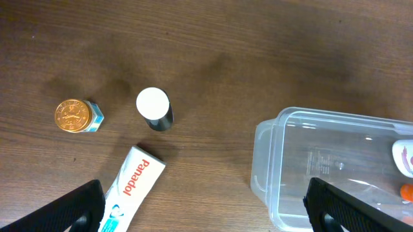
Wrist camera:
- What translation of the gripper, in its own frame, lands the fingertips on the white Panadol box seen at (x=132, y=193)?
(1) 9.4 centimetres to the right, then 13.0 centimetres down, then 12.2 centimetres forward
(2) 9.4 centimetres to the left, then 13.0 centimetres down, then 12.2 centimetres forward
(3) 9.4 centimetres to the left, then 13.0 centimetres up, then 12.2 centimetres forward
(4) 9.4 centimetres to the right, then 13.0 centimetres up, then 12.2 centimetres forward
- (2)
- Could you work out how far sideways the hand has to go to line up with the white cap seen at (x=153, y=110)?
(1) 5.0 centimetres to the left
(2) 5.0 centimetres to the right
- (1)
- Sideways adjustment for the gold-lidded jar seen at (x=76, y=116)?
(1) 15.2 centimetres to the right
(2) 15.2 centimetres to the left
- (2)
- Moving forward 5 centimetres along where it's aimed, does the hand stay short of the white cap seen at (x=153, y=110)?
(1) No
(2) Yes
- (2)
